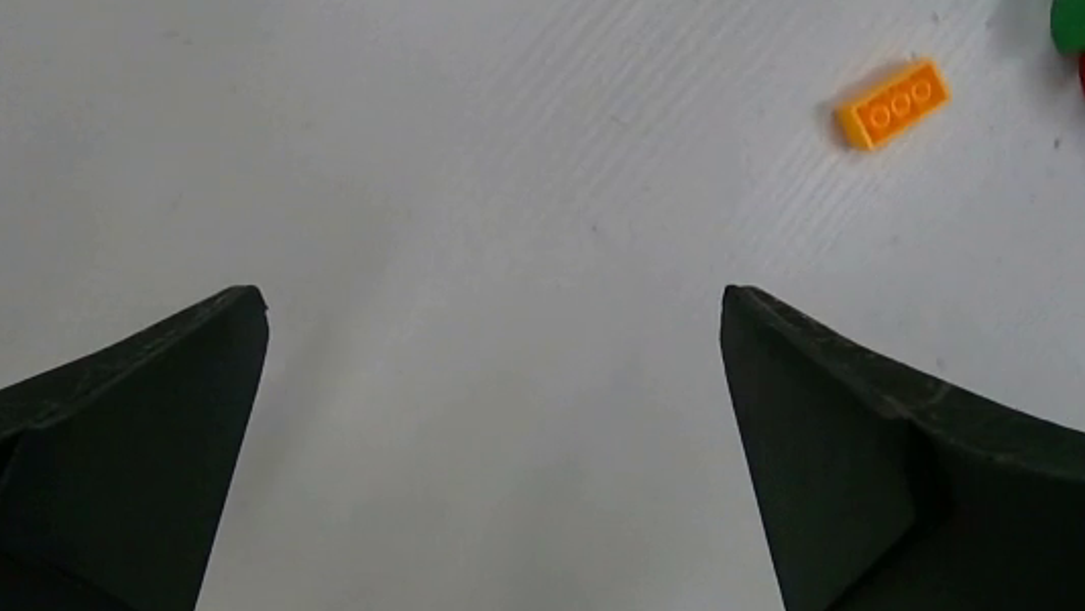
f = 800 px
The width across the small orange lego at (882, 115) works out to 0.018 meters.
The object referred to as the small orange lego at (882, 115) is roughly 0.037 meters long.
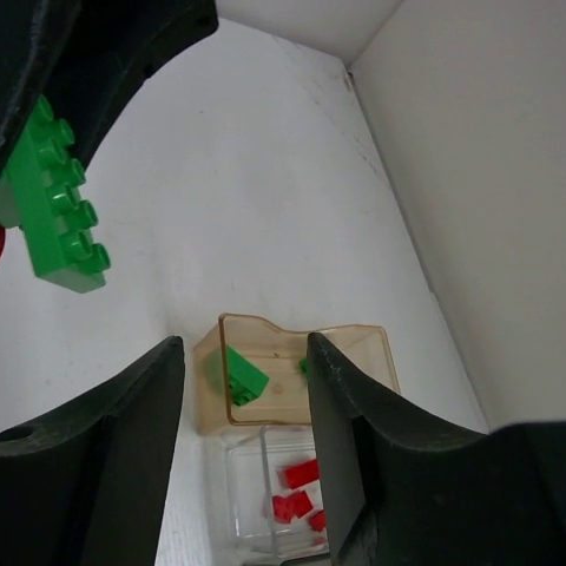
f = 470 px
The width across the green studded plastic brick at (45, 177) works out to 0.019 meters.
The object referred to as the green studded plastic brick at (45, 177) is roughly 0.055 meters long.
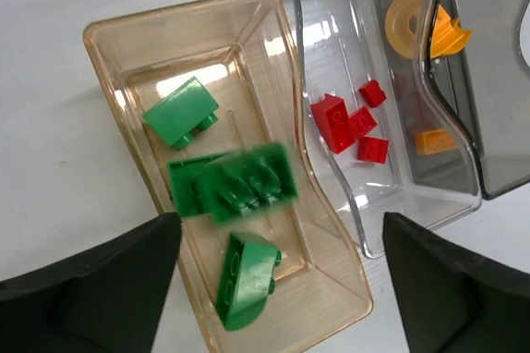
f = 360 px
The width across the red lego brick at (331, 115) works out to 0.019 meters.
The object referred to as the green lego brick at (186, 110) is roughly 0.031 meters long.
